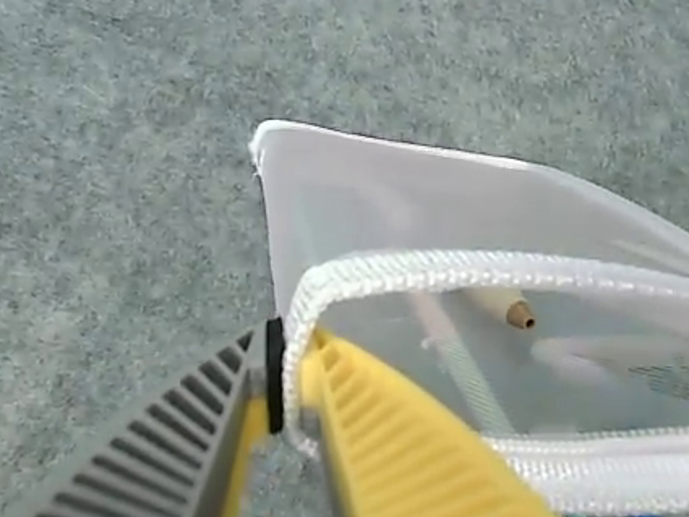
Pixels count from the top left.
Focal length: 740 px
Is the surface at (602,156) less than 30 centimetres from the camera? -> No
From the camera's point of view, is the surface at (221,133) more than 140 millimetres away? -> Yes
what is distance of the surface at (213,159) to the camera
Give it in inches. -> Approx. 12.1 inches
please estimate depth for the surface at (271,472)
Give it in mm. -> Approx. 305 millimetres
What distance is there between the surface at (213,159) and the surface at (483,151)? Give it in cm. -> Approx. 12.4 centimetres
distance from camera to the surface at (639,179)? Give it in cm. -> Approx. 35.8 centimetres
